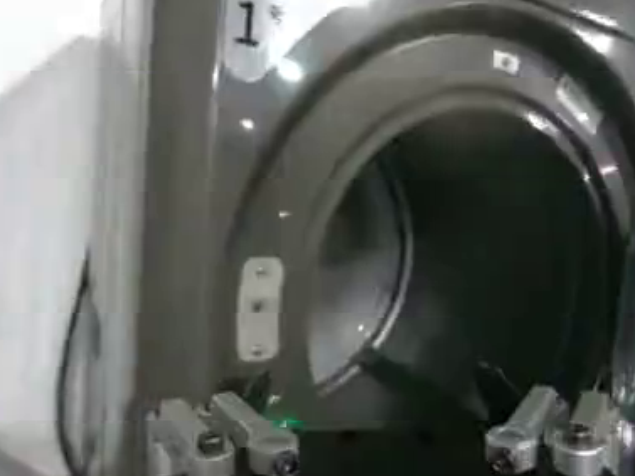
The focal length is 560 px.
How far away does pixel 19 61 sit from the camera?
944 millimetres

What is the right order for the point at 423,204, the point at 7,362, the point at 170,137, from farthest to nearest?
the point at 7,362 → the point at 423,204 → the point at 170,137

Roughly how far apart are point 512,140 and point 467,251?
0.129 m

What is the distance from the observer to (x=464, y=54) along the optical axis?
0.509 meters

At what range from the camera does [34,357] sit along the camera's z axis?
0.945 m

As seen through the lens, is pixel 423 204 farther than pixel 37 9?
No

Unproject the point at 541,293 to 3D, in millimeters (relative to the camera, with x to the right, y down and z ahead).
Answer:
(260, 64, 626)

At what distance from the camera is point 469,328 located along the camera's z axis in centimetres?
61.2

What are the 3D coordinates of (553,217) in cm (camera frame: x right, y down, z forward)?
(27.0, -2.3, 62.0)

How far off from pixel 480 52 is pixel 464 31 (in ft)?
0.093

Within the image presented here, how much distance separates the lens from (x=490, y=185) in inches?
23.72

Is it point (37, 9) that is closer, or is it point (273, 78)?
point (273, 78)

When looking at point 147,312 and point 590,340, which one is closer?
point 147,312

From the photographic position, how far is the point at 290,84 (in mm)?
431

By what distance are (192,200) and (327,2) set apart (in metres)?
0.188

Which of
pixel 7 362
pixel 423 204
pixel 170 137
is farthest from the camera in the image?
pixel 7 362

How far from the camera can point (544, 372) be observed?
631 mm

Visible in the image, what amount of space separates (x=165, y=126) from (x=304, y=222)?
0.125 m

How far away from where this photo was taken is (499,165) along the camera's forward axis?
0.594 meters

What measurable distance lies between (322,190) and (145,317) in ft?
0.546

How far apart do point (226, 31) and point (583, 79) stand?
391 mm

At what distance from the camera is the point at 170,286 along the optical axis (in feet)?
1.326

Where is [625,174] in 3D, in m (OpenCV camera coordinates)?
(0.356, -0.074, 0.619)
